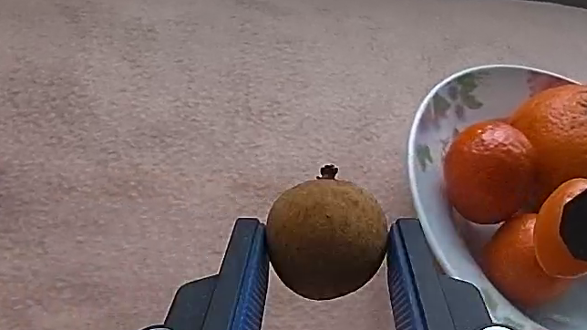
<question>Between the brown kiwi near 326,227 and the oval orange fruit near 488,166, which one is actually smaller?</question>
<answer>the brown kiwi</answer>
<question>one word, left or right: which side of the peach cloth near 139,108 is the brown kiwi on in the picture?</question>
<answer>right</answer>
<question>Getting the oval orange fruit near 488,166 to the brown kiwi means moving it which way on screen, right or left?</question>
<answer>left</answer>
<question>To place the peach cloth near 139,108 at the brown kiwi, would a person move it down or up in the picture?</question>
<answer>down</answer>
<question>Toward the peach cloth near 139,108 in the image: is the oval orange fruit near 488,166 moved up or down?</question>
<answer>up</answer>
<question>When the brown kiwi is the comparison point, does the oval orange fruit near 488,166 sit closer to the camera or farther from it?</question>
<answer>farther</answer>
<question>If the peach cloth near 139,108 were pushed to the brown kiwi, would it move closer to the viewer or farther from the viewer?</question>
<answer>closer</answer>
